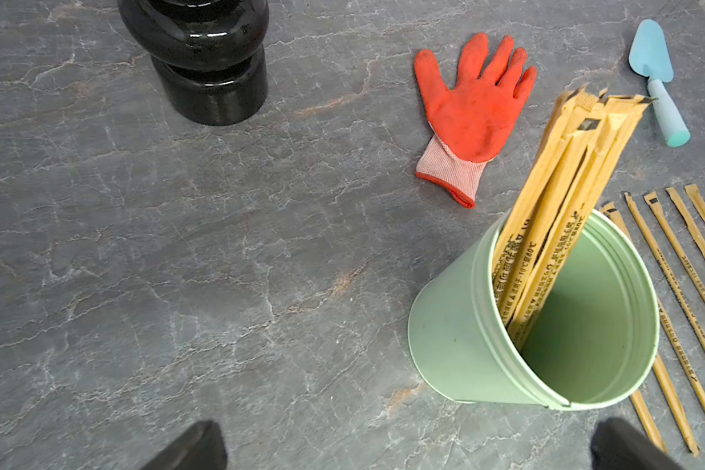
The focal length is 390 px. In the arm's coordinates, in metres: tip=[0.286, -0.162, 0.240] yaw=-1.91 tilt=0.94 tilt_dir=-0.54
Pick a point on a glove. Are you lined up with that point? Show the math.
Glove: at (474, 111)
Where the gripper would land if it went straight down: (326, 427)
Gap right in the picture ~ 0.137 m
Gap up in the picture ~ 0.293 m
Picture right, in the arm's axes = (cos(yaw), sin(yaw)) = (cos(-1.91), sin(-1.91)) = (-0.333, -0.943)
Picture up, in the arm's axes = (-sin(yaw), cos(yaw)) = (0.943, -0.333)
Move = gap right * picture right + gap up * picture up = 0.137 * (-0.333, -0.943) + 0.293 * (0.943, -0.333) = (0.231, -0.227) m
Goal = tip + move = (0.286, -0.162) + (0.231, -0.227) = (0.517, -0.389) m
Length of the move = sqrt(0.231**2 + (-0.227)**2) = 0.324 m
Lined up (within 0.02 m)? 0.324 >= 0.02, so no
